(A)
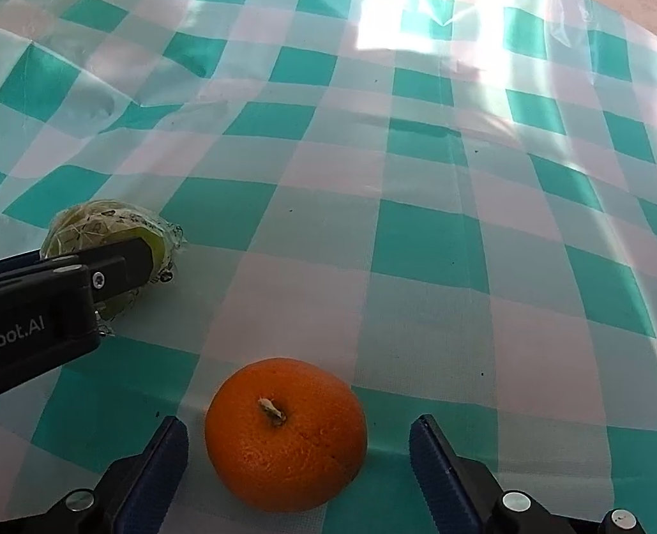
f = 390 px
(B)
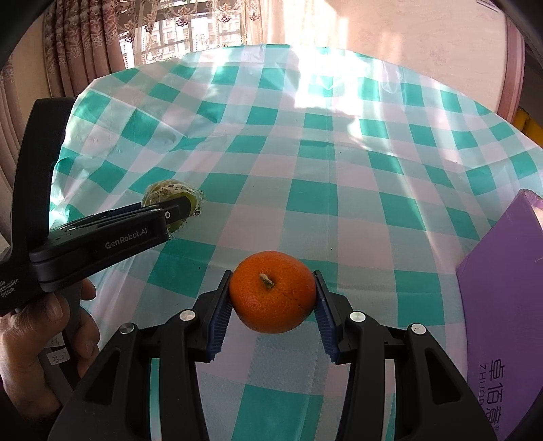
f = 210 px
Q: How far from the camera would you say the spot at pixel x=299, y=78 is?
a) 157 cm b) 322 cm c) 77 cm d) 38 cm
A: d
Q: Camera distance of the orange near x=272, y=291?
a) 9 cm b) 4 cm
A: a
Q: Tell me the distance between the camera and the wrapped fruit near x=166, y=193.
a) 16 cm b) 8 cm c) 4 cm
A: a
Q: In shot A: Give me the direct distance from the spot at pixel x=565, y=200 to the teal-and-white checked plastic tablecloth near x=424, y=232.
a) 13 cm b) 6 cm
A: a
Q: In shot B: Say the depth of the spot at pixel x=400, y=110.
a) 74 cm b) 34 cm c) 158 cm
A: b
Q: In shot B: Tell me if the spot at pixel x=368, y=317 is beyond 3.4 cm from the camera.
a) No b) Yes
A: b
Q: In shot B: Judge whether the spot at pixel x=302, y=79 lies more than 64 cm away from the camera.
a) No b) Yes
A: a
